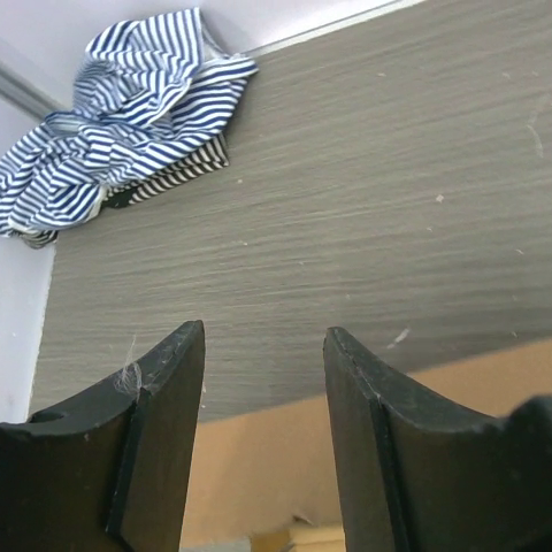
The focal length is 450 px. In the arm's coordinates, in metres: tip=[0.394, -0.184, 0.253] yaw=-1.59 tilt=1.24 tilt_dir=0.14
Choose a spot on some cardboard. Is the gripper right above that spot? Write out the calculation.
Cardboard: at (261, 465)
Going straight down, the gripper lands at: (386, 388)
Error right in the picture ≈ -0.110 m
Error up in the picture ≈ -0.061 m
Picture right, in the arm's axes = (cos(yaw), sin(yaw)) = (cos(-1.59), sin(-1.59)) = (-0.019, -1.000)
Picture up, in the arm's axes = (-sin(yaw), cos(yaw)) = (1.000, -0.019)
Move = error right · picture right + error up · picture up = -0.110 · (-0.019, -1.000) + (-0.061) · (1.000, -0.019) = (-0.059, 0.111) m
Goal = tip + move = (0.394, -0.184) + (-0.059, 0.111) = (0.335, -0.073) m
Length of the move = √((-0.059)² + 0.111²) = 0.126 m
Lined up (within 0.02 m)? 0.126 ≥ 0.02, so no
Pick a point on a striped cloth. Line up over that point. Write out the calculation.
Striped cloth: at (159, 91)
Going straight down, the gripper lands at: (386, 388)
Error right in the picture ≈ -0.192 m
Error up in the picture ≈ 0.292 m
Picture right, in the arm's axes = (cos(yaw), sin(yaw)) = (cos(-1.59), sin(-1.59)) = (-0.019, -1.000)
Picture up, in the arm's axes = (-sin(yaw), cos(yaw)) = (1.000, -0.019)
Move = error right · picture right + error up · picture up = -0.192 · (-0.019, -1.000) + 0.292 · (1.000, -0.019) = (0.296, 0.186) m
Goal = tip + move = (0.394, -0.184) + (0.296, 0.186) = (0.690, 0.002) m
Length of the move = √(0.296² + 0.186²) = 0.350 m
Lined up before the move (within 0.02 m)? 0.350 ≥ 0.02, so no
